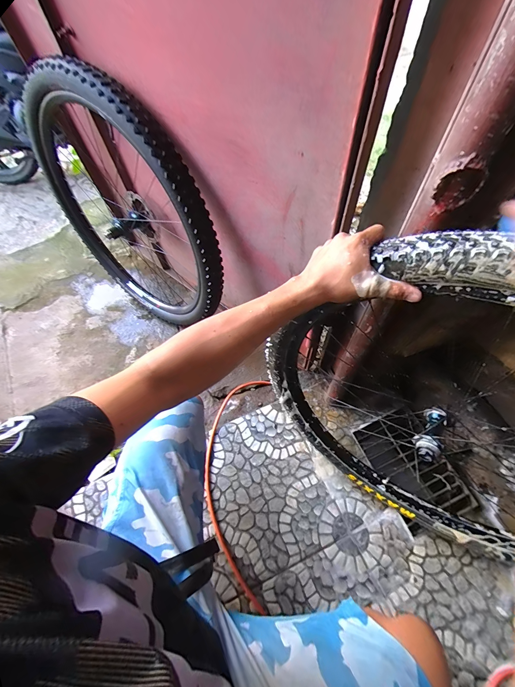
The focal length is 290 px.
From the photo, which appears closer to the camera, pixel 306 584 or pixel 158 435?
pixel 158 435

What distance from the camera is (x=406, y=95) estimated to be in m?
0.375

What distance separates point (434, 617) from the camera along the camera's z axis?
66.6 cm

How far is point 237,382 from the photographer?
99.7 centimetres

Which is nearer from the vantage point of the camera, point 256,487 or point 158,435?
point 158,435

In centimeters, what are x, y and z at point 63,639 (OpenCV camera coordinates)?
(-10.6, 16.2, 15.8)

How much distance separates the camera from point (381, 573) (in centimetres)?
71.0

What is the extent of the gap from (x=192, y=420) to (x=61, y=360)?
81.5cm

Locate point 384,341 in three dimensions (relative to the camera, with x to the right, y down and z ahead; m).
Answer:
(0.255, -0.005, 0.580)

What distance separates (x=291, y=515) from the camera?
774 mm

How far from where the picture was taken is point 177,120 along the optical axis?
54.9 centimetres

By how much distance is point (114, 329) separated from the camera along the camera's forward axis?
110.5cm

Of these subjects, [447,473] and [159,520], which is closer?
[159,520]

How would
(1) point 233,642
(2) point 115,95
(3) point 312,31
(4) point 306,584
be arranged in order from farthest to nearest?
(4) point 306,584, (2) point 115,95, (1) point 233,642, (3) point 312,31

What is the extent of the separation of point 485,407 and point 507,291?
0.549 metres

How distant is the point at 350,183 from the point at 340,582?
866mm

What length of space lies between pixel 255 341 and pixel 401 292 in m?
0.196

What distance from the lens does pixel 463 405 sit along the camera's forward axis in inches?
29.33

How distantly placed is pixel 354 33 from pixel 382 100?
0.228ft

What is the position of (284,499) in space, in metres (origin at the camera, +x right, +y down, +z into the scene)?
(0.073, 0.428, 0.792)

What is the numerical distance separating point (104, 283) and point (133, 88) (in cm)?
79.9

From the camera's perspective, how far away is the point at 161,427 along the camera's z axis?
578mm

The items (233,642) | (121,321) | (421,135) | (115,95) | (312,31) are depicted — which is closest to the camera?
(312,31)
